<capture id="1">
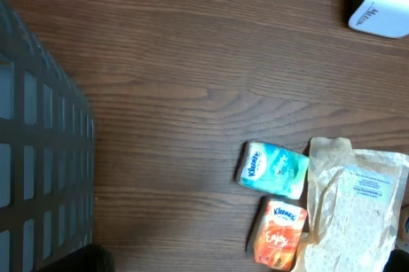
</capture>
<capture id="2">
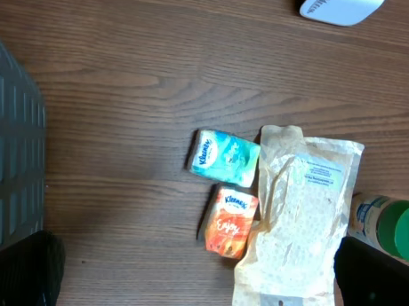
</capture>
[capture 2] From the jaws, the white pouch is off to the right as seen in the photo.
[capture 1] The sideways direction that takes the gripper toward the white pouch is right.
